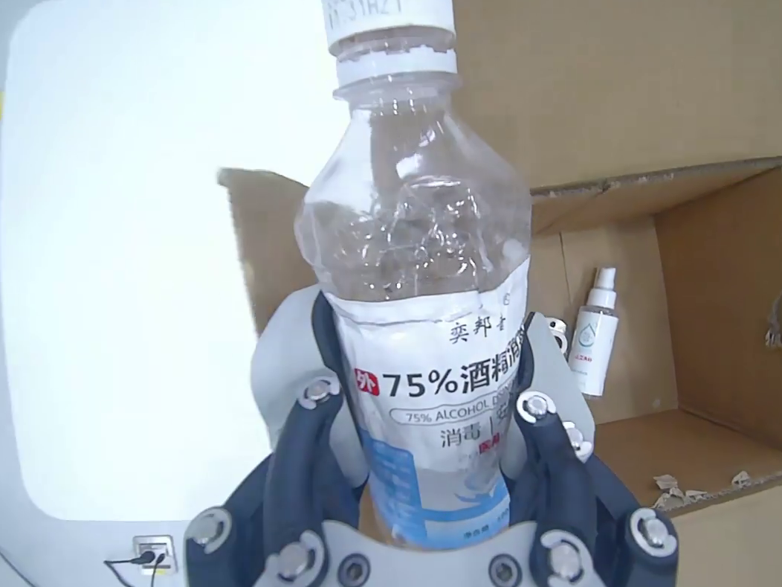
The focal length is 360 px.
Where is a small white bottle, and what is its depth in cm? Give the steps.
Position in the image: (592, 341)
Edge pixels: (575, 326), (614, 335)
Size in pixels = sqrt((614 - 575)^2 + (335 - 326)^2) = 40 px
True size ≈ 3.8 cm
Distance = focal length * true size / size in pixels = 360 * 3.8 / 40 = 34.2 cm
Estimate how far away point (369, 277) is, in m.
0.082
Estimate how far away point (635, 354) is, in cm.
38.6
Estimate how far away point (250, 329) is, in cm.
37.4
